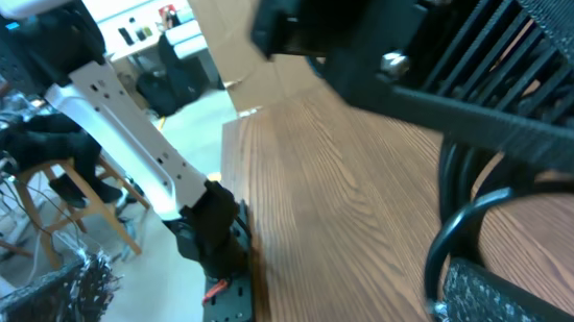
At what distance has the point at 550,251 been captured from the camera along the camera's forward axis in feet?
1.33

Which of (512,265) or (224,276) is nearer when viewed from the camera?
(512,265)

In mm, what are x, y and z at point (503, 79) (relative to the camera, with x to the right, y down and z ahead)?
(52, -20, 82)

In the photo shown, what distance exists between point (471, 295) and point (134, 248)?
87.36 inches

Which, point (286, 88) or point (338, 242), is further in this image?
point (286, 88)

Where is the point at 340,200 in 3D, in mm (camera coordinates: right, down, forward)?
(92, 67, 583)

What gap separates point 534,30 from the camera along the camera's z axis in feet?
0.24

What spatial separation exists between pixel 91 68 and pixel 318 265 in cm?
38.3

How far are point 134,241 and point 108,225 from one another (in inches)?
18.28

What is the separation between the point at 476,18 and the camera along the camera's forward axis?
0.269 ft

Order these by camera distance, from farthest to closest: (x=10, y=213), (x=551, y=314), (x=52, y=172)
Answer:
1. (x=10, y=213)
2. (x=52, y=172)
3. (x=551, y=314)

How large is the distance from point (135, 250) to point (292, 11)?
2213 millimetres

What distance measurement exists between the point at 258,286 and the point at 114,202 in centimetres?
187.9

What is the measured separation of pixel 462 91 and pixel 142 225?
243.0 centimetres

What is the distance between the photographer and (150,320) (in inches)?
63.49

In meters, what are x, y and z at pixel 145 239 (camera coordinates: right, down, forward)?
(-0.892, 0.493, 2.130)

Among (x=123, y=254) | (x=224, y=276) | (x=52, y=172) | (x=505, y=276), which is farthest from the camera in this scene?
(x=123, y=254)

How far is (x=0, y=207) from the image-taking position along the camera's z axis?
289.4 cm

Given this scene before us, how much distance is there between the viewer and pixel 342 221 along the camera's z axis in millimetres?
545

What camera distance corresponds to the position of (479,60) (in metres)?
0.08

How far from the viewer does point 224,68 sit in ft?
3.03

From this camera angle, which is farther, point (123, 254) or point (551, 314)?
point (123, 254)

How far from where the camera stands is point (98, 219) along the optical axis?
2.46 meters
